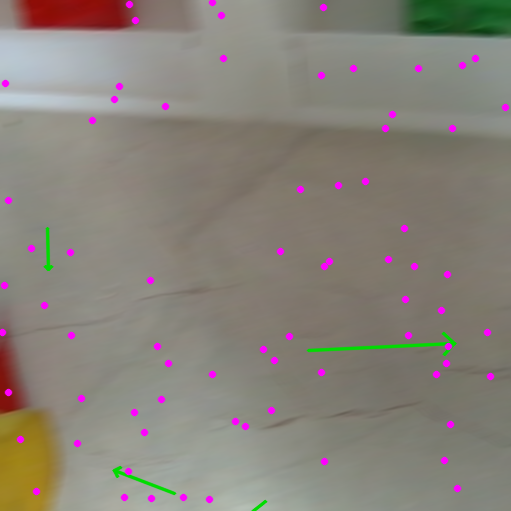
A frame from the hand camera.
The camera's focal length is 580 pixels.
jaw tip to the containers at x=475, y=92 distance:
10 cm.
